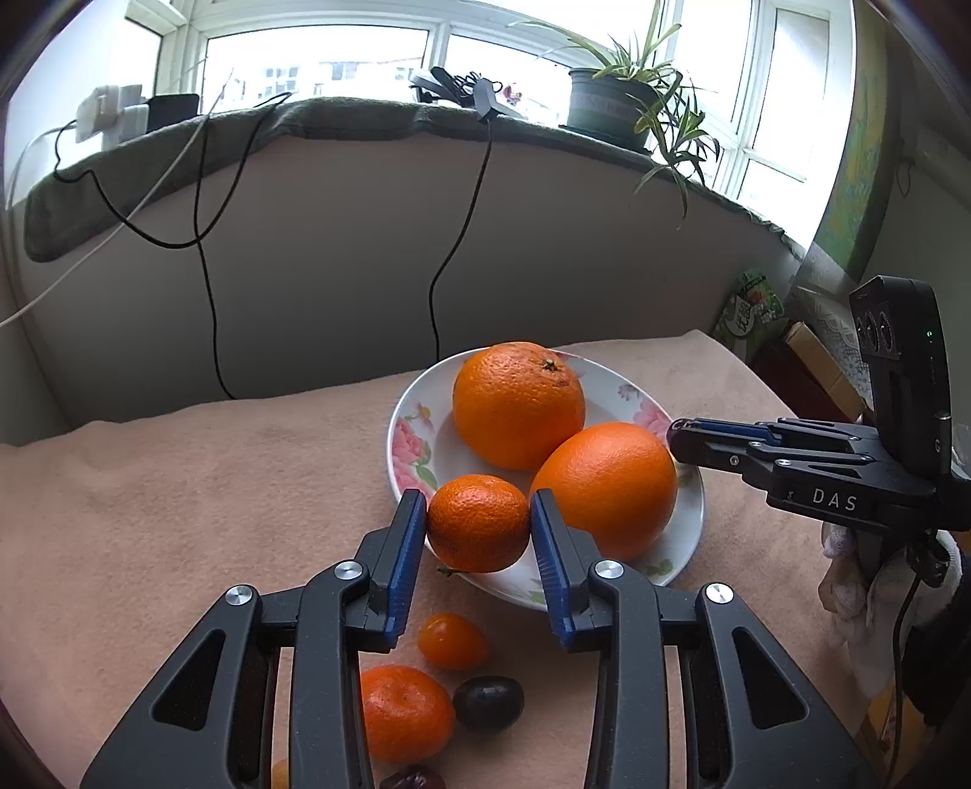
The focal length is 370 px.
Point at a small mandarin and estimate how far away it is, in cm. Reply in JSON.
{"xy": [479, 523], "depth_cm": 10.9}
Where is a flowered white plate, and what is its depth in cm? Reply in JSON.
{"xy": [405, 437], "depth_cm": 18.3}
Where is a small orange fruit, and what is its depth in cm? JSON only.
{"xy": [452, 640], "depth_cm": 12.2}
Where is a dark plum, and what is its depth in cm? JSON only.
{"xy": [488, 701], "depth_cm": 10.2}
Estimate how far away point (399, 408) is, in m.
0.191
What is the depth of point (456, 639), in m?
0.123
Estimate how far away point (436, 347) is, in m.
0.429
